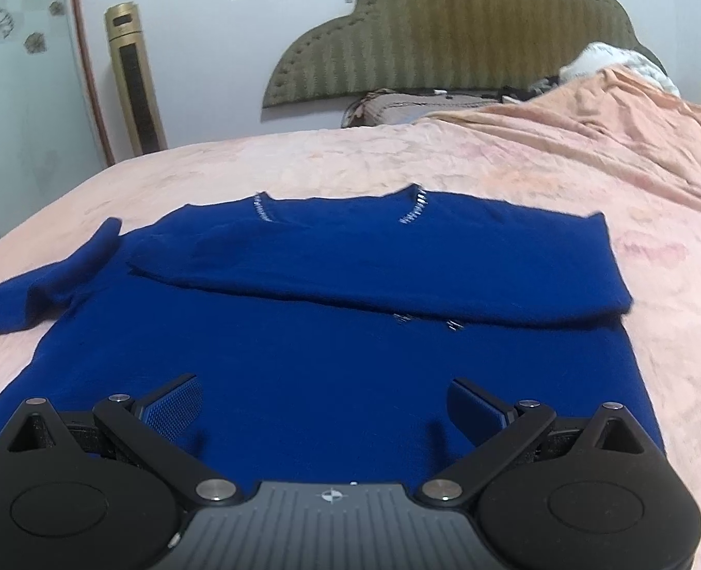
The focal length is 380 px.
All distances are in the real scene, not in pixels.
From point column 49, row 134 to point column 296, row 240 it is 53.1in.
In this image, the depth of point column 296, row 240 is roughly 13.0in.
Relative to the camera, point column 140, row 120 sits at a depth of 44.9in.
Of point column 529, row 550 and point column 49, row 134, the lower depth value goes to point column 529, row 550.
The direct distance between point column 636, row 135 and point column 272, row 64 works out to 50.9in.
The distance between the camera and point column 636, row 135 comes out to 19.2in.
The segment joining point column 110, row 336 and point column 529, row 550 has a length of 11.2in.
